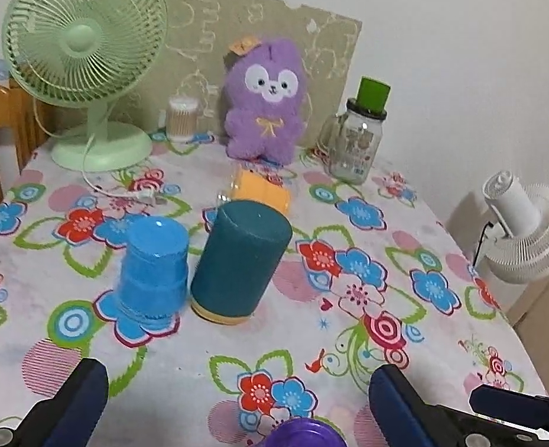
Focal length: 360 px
(1) Estimate the camera's range to the spot at (393, 421).
Solution: 3.6 in
(2) For this image, determine the depth of the spot at (413, 308).
Solution: 16.2 in
(3) Work out which of the spot at (116, 207) and the spot at (36, 241) is closer to the camera.
Solution: The spot at (36, 241)
(4) Does the spot at (279, 305) fall at a range of less than 8 in from the camera? (yes/no)
Solution: No
(5) Estimate how far from the lens the spot at (165, 96) is.
Solution: 24.7 in
(6) The spot at (420, 280) closer than 30 in to the lens? (yes/no)
Solution: Yes
(7) Roughly how far is the spot at (420, 280) from the spot at (116, 207) in the actual scene?
Solution: 16.4 in
